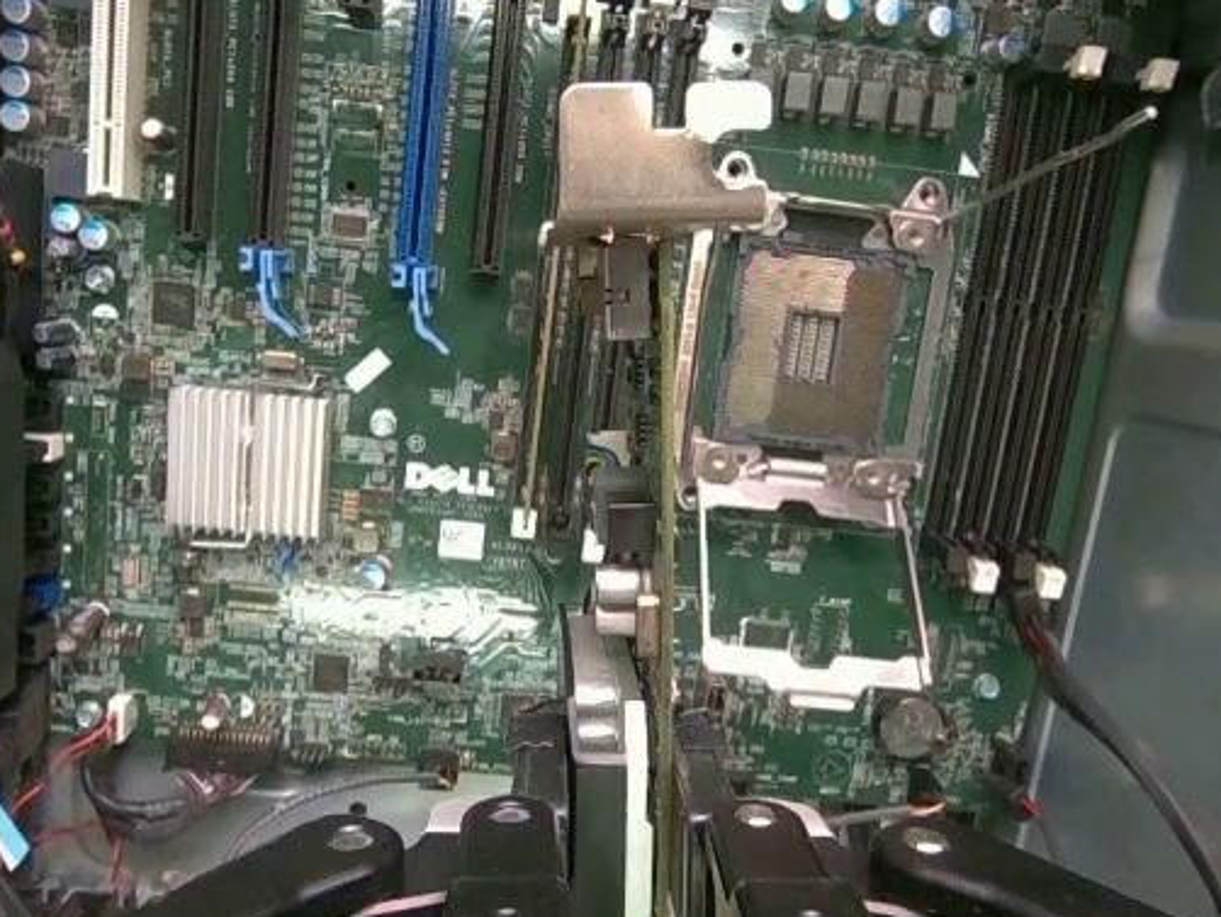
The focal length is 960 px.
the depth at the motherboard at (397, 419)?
27.9 cm
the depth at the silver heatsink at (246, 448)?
27.3 cm
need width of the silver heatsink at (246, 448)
4.5 cm
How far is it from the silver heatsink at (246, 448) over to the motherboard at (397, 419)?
4.3 cm
